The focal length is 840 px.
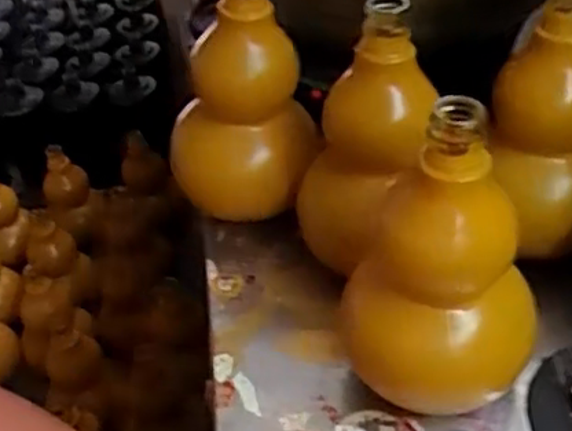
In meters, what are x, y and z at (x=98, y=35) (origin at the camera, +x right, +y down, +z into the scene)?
(-0.308, -0.296, 1.381)

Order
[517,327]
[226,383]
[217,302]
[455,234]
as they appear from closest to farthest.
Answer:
[455,234], [517,327], [226,383], [217,302]

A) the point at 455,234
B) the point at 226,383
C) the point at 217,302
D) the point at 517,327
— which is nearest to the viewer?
the point at 455,234

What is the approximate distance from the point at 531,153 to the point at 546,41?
72 mm

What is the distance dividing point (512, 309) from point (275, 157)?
206mm

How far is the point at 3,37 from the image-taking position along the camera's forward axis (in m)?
1.402

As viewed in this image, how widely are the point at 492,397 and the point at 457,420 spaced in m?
0.027

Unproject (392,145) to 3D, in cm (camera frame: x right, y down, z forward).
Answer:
(6.1, -4.0, 48.1)

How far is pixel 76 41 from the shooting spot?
1372 mm

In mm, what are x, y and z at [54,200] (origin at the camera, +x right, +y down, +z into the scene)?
(-337, -22, 1223)

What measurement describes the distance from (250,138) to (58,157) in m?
0.704

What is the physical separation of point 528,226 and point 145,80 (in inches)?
34.13

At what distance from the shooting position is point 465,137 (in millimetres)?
372

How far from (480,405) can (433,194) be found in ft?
0.431

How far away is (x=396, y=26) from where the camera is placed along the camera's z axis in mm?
456

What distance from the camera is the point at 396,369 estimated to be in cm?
44.2

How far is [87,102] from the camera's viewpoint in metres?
1.298

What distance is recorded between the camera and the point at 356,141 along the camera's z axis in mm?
490

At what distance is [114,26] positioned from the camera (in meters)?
1.401

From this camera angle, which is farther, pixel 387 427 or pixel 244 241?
pixel 244 241

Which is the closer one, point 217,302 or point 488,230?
point 488,230

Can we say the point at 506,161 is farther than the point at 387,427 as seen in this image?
Yes

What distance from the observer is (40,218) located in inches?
43.10
